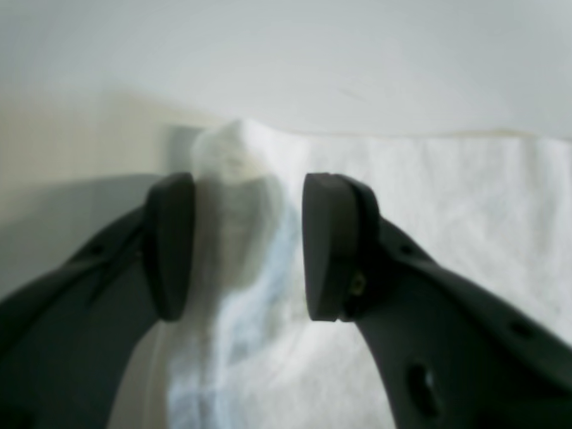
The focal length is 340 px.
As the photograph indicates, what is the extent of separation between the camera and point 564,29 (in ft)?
0.585

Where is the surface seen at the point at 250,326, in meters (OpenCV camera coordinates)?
(-0.013, 0.041, 0.123)

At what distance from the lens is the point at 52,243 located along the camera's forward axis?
0.366 feet

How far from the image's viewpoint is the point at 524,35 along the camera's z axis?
0.171m

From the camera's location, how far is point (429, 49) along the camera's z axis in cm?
15.7

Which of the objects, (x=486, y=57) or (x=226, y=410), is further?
(x=486, y=57)

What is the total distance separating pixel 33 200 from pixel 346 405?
135 mm

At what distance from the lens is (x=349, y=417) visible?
130mm

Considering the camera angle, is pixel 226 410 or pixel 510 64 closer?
pixel 226 410

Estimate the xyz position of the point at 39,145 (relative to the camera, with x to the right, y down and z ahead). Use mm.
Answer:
(-88, -25, 115)

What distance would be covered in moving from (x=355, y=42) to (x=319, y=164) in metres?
0.056

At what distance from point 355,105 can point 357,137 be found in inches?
0.53

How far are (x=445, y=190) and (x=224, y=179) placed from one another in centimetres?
9.3

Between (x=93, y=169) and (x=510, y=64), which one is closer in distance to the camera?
(x=93, y=169)

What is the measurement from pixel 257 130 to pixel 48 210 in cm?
8.0

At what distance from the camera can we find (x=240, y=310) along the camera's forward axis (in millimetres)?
122

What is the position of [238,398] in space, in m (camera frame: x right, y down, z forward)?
(-0.017, 0.065, 0.120)

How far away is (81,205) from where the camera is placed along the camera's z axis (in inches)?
4.55

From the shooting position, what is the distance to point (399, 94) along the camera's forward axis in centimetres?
15.0

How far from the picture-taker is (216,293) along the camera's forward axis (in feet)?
0.394

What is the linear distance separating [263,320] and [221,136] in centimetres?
7.0
